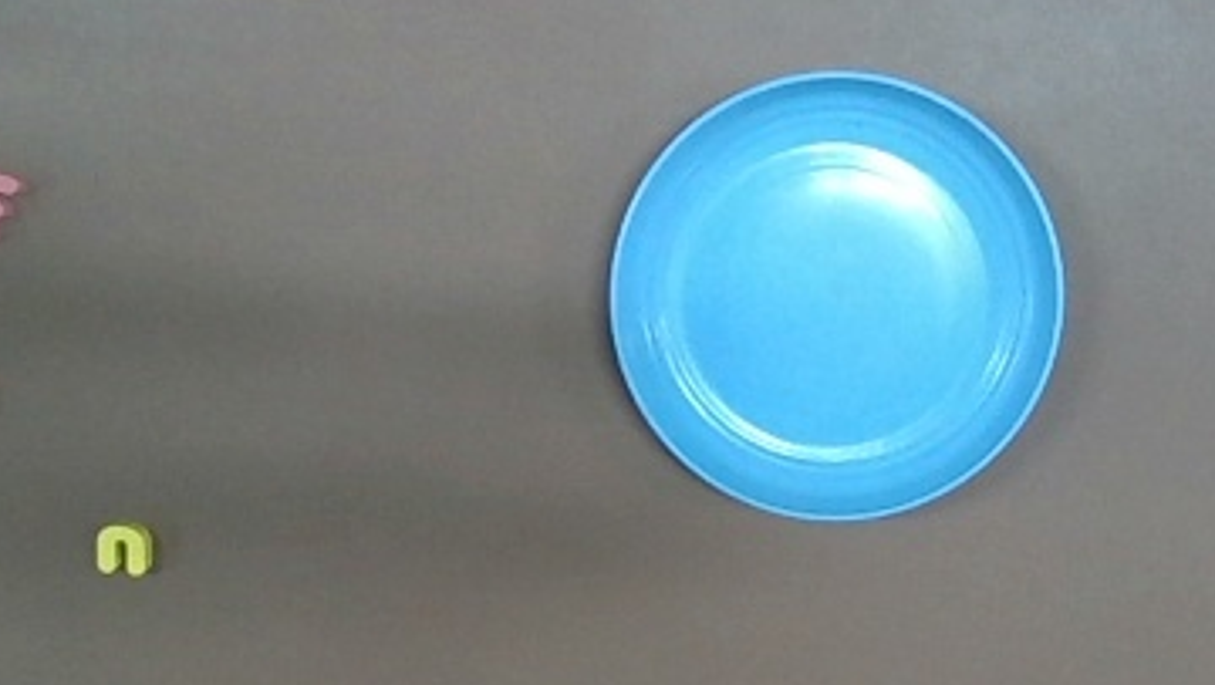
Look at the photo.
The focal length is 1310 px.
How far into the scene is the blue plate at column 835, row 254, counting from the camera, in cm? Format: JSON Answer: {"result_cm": 58.4}
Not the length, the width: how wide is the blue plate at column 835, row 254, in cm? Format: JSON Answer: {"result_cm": 19.6}
